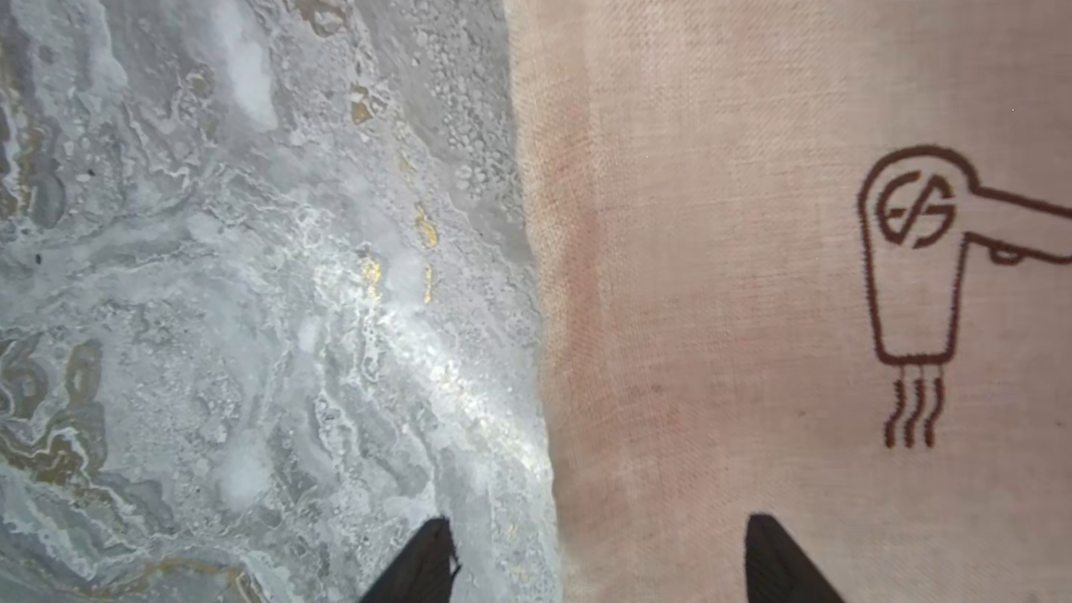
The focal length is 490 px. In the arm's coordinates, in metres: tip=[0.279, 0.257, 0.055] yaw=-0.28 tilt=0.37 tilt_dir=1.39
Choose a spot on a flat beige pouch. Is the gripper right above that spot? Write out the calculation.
Flat beige pouch: at (798, 219)
Spot straight below the gripper: (600, 446)
Offset right in the image: about 0.052 m
Offset up in the image: about 0.060 m
Image right, in the arm's axes = (cos(yaw), sin(yaw)) = (cos(-0.28), sin(-0.28)) = (0.961, -0.276)
Image up, in the arm's axes = (-sin(yaw), cos(yaw)) = (0.276, 0.961)
Move = offset right * image right + offset up * image up = 0.052 * (0.961, -0.276) + 0.060 * (0.276, 0.961) = (0.067, 0.043) m
New position = tip + move = (0.279, 0.257) + (0.067, 0.043) = (0.346, 0.300) m
Distance to move = sqrt(0.067^2 + 0.043^2) = 0.080 m
Lined up (within 0.02 m)? 0.080 >= 0.02, so no
